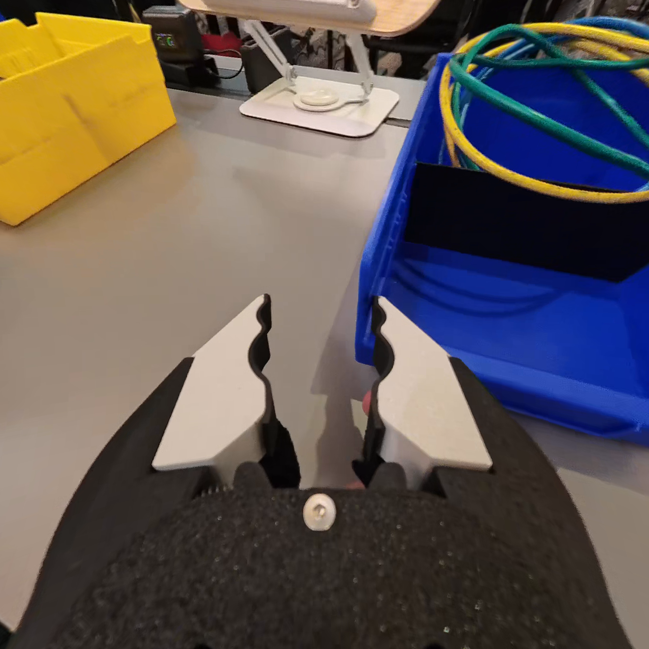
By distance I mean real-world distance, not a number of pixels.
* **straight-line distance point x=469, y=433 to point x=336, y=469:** 12 centimetres
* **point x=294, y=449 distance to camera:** 17 centimetres
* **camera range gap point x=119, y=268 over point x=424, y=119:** 6 centimetres
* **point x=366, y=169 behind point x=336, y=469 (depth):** 17 centimetres
